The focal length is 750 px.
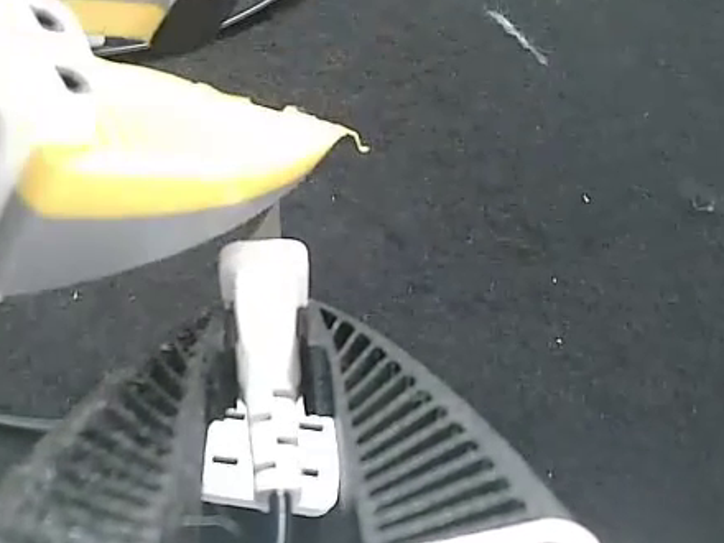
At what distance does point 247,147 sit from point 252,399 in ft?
0.120

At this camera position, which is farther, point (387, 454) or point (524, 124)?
point (524, 124)

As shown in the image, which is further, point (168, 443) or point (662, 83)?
point (662, 83)

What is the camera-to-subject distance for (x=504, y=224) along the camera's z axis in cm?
27.4

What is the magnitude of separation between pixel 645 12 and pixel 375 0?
0.432 feet

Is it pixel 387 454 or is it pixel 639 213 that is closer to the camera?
pixel 387 454

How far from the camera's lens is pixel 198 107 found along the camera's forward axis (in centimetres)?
9.9

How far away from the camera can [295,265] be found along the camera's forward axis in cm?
12.0

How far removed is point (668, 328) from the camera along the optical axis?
0.274 meters

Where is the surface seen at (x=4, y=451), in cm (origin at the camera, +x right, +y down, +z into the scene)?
(-9.5, 4.8, 19.9)

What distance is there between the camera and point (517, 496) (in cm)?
8.6

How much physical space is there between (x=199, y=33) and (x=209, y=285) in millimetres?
104

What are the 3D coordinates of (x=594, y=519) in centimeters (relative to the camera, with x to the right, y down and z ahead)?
(7.0, 7.5, 23.7)

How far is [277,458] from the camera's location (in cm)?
10.5

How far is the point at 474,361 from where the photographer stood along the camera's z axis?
0.248 meters

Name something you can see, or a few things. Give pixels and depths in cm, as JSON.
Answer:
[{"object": "white corded connector", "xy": [270, 418], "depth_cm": 10.8}]

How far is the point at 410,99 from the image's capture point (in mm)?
286

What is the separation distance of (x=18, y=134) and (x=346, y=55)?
22.7 centimetres
